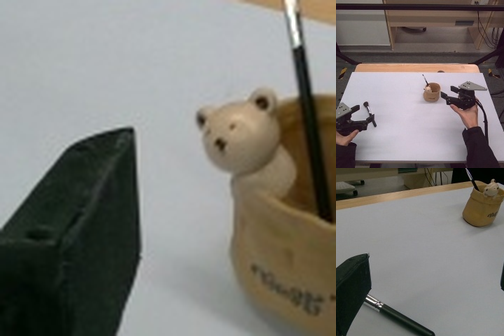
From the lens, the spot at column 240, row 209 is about 23.2 centimeters away.
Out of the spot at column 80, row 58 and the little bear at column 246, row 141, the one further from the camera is the spot at column 80, row 58.
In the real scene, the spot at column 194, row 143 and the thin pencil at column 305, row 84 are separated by 13.4 centimeters, point to point.
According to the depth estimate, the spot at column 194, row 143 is 35.9 centimeters from the camera.
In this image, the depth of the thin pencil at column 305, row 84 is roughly 23.1 centimeters.
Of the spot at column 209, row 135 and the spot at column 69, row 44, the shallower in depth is the spot at column 209, row 135.
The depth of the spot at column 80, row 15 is 49.6 centimeters.
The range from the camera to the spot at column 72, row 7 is 50.9 centimeters.
